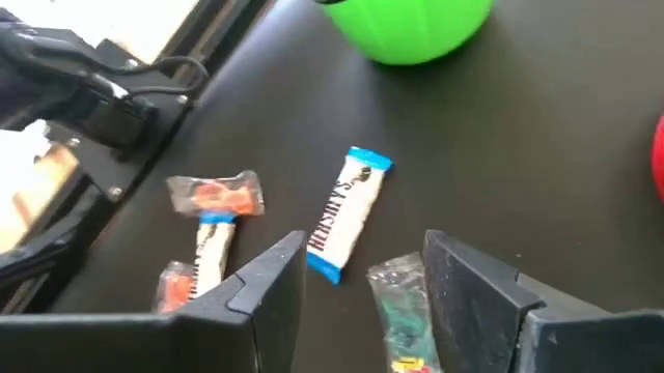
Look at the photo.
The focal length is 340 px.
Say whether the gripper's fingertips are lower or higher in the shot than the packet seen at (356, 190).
lower
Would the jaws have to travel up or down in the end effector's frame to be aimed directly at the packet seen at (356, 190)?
down
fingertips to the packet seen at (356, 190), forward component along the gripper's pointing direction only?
12.9 cm
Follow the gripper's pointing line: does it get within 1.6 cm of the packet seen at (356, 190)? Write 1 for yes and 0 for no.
0
